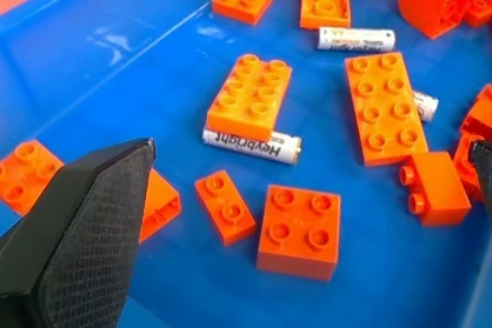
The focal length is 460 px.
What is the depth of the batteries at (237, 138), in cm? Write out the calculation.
Physical size ≈ 4.7 cm
Edges: (202, 131), (299, 151)
Size in the image = sqrt((299 - 202)^2 + (151 - 131)^2) = 99 px
Depth = focal length * physical size / size in the image = 460 * 4.7 / 99 = 21.8 cm
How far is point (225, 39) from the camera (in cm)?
28.0
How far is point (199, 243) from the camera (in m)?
0.193
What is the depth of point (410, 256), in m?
0.197
